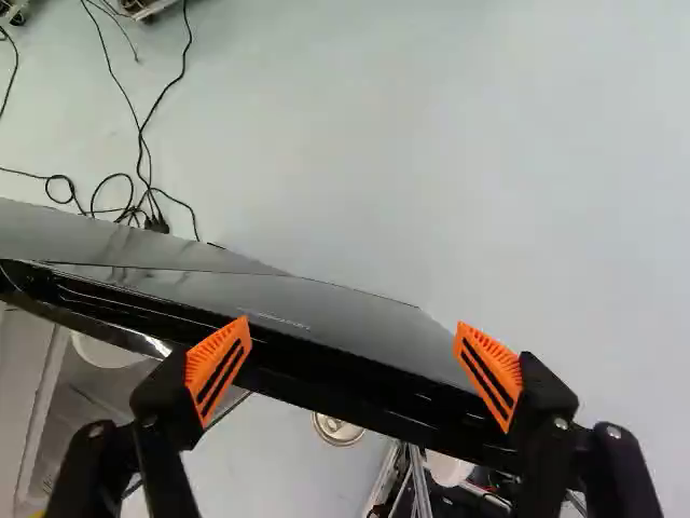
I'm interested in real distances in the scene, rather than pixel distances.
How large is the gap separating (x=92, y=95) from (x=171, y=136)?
51.2cm

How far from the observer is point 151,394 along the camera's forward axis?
106 mm

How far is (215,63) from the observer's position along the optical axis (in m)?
1.084

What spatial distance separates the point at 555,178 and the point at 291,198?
960mm

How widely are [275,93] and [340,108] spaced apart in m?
0.281

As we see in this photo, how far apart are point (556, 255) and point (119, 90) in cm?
194.6

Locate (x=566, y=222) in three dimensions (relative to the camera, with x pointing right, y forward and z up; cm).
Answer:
(73.1, 87.6, 16.0)

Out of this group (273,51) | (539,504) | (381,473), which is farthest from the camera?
(273,51)

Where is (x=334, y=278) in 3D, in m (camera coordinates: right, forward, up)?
(-0.074, 0.970, -0.036)

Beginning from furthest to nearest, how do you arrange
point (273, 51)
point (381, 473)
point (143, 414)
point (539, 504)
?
point (273, 51) > point (381, 473) > point (143, 414) > point (539, 504)

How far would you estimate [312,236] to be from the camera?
989 mm

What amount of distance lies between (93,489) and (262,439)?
1.048 meters

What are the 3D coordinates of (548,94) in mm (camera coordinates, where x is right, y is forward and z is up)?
(700, 909, 630)

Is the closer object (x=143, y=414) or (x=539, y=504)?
(x=539, y=504)

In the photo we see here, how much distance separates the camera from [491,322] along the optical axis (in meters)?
0.887

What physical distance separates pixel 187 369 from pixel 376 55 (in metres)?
1.253

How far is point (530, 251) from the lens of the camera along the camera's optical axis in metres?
0.885

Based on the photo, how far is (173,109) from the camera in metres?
1.096

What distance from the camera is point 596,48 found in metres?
0.896

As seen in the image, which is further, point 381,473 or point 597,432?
point 381,473

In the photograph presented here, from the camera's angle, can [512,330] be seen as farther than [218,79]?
No

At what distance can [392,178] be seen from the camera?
3.160 ft

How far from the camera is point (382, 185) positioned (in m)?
0.967
